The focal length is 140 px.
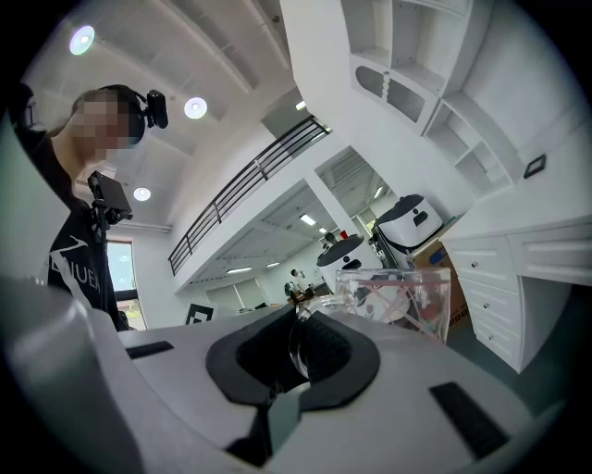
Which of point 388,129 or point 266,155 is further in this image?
point 266,155

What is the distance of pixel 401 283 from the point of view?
0.09m

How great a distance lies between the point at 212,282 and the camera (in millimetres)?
5079

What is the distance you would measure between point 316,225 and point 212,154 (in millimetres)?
4156

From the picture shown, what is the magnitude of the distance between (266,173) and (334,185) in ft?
5.51

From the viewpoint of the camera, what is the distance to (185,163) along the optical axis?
309.4 centimetres

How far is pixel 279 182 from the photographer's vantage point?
2.45m

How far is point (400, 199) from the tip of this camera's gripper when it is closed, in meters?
1.49

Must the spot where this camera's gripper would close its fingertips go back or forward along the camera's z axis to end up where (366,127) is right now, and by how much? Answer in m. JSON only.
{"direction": "forward", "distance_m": 1.198}

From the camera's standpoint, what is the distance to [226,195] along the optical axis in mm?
3108

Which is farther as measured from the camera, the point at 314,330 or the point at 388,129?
the point at 388,129

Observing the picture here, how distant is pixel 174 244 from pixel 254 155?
3904mm

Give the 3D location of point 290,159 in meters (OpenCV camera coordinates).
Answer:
(-0.135, -1.609, 2.697)

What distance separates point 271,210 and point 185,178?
10.347 feet

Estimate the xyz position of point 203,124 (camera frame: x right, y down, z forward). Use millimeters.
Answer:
(-2336, -2785, 2512)

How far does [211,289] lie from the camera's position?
4.97 meters

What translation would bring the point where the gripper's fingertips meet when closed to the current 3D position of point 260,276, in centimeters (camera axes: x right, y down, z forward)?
(-183.1, 190.8, 658.5)

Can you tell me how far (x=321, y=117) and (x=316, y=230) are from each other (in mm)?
4021

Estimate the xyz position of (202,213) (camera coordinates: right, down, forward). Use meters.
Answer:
(-2.568, -0.634, 3.325)

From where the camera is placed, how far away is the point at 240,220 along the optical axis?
2.73m

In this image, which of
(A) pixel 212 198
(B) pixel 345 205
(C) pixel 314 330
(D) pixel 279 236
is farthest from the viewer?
(B) pixel 345 205

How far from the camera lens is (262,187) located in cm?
257.8

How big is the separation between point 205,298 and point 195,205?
3576 mm

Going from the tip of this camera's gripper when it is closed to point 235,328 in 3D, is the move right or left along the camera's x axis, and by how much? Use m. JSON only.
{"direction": "left", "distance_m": 0.027}

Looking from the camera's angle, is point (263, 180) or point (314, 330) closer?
point (314, 330)

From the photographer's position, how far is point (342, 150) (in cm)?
211.1

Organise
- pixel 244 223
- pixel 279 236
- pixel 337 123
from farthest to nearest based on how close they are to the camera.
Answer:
pixel 279 236 → pixel 244 223 → pixel 337 123
